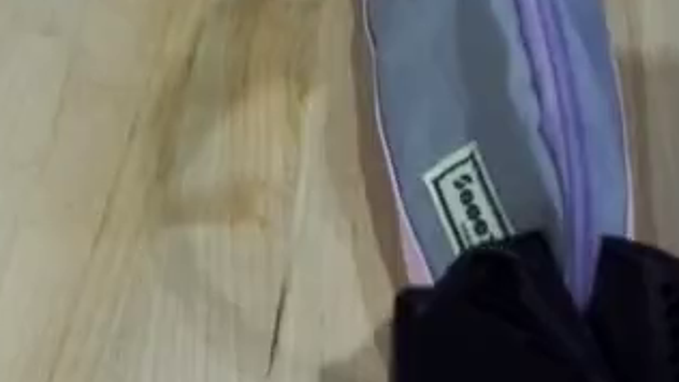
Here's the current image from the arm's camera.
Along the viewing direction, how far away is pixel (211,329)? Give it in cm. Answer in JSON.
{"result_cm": 26.3}

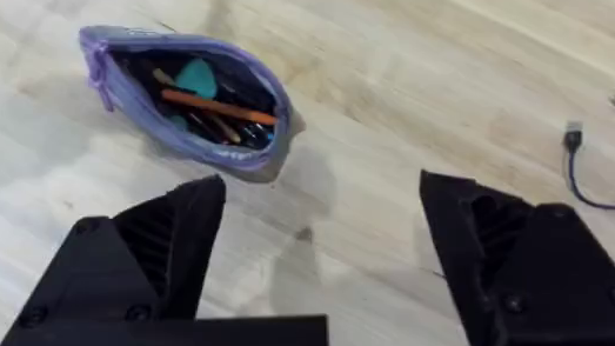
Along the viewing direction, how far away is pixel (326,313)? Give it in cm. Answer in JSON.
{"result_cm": 41.7}

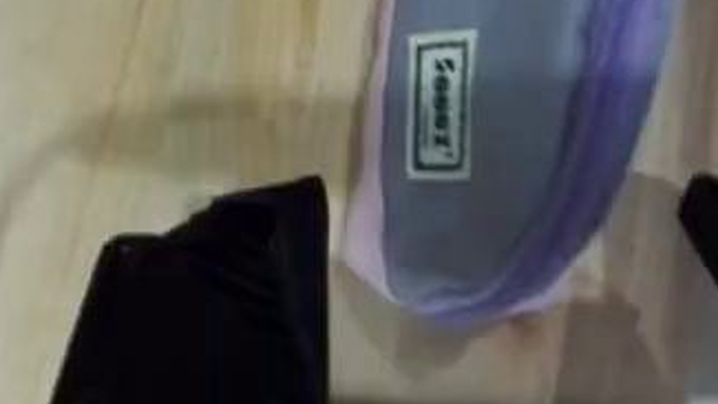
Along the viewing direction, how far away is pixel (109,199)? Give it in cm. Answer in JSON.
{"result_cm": 26.9}

